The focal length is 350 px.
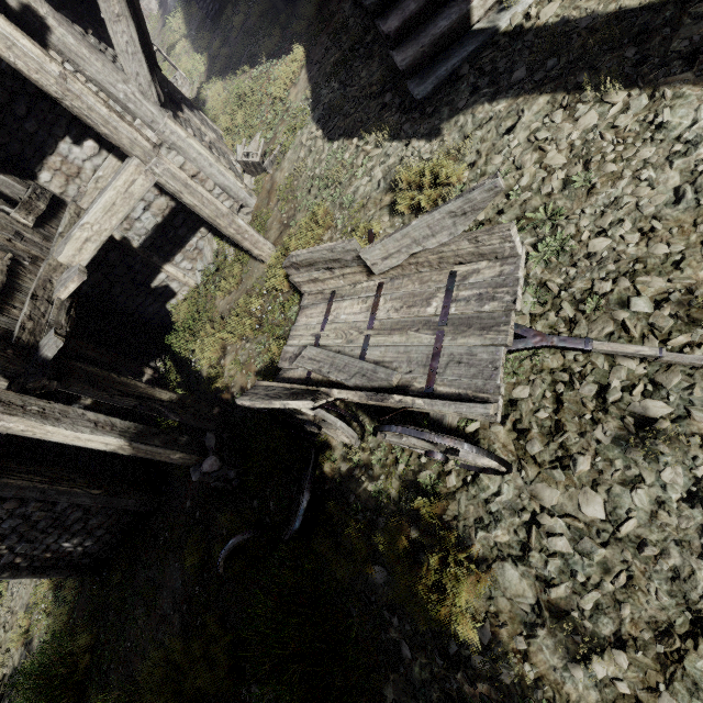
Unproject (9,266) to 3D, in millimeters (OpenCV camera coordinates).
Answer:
(-4985, -1240, 5121)

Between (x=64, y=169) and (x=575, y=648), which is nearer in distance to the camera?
(x=575, y=648)

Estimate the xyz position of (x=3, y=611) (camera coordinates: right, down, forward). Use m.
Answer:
(-10.21, 7.63, 10.32)

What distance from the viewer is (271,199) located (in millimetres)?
8125

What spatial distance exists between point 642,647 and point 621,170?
4.15 meters

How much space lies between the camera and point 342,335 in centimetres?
423

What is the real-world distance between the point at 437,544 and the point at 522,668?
105 cm

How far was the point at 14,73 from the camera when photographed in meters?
5.89

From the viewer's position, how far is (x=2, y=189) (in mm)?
6344

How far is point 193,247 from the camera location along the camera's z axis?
881 centimetres

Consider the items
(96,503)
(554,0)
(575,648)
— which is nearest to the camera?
(575,648)

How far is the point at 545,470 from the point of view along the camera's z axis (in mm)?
3176

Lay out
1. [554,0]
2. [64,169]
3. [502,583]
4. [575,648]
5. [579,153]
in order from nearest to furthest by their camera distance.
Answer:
[575,648]
[502,583]
[579,153]
[554,0]
[64,169]

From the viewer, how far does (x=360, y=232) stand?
563 cm

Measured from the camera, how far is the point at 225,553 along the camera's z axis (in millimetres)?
4844

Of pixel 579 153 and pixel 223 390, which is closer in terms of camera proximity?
pixel 579 153

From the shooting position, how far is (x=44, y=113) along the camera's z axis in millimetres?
6355

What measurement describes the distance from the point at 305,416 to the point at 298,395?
70cm

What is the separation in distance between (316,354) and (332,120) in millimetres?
5876

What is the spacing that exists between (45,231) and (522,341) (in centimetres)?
788

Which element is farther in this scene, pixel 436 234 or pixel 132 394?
pixel 132 394

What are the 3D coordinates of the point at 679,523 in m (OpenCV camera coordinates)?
(2.40, 1.26, 2.57)

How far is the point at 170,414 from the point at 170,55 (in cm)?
2396
